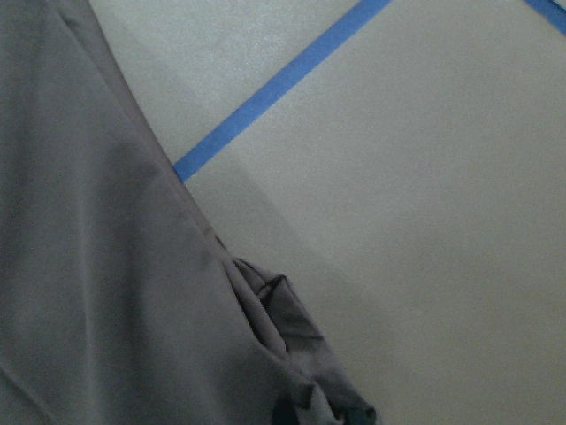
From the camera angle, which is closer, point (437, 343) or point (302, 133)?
point (437, 343)

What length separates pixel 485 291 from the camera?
0.536 feet

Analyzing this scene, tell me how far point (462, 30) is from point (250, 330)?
15.8 centimetres

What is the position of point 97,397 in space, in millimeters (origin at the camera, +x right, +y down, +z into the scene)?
(-79, 79, 174)

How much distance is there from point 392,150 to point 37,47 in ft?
0.594

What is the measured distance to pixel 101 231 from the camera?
0.181 metres

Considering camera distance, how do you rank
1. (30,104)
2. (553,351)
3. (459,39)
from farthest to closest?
1. (30,104)
2. (459,39)
3. (553,351)

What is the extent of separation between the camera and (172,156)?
0.191m

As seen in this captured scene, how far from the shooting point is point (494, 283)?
163 mm

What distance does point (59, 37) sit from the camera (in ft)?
0.666

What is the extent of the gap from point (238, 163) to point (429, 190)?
8.4cm

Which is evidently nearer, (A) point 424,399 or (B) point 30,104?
(A) point 424,399

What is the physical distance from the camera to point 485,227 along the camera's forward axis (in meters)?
0.167

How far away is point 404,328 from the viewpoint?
0.544 ft

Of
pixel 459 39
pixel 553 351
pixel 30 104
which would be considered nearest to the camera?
pixel 553 351

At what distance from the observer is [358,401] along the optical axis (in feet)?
0.525

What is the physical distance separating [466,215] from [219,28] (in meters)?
0.143

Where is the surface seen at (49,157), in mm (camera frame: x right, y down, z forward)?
(-112, -26, 195)

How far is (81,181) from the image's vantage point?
187 millimetres

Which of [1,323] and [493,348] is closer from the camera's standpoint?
[493,348]

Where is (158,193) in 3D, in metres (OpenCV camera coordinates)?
(-0.056, -0.008, 0.184)

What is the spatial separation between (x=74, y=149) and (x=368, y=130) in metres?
0.136

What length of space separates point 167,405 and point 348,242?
10.2 cm
